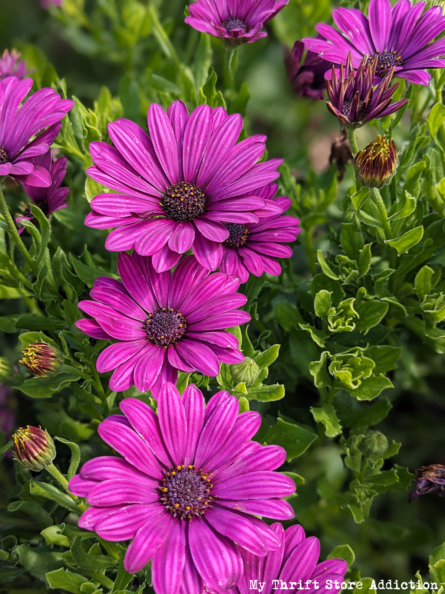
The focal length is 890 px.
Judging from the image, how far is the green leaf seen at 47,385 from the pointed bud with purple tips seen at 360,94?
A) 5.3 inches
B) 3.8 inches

A)

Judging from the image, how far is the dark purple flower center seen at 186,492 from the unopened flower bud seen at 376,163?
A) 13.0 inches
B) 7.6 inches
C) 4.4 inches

C)

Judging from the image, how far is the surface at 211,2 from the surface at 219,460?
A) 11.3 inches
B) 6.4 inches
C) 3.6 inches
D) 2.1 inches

B)

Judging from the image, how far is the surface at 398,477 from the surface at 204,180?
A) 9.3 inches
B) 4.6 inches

B)

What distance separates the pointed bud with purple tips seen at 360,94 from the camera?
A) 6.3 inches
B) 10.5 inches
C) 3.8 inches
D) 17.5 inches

B)

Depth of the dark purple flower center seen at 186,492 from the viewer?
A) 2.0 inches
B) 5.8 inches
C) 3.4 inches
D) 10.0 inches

D)

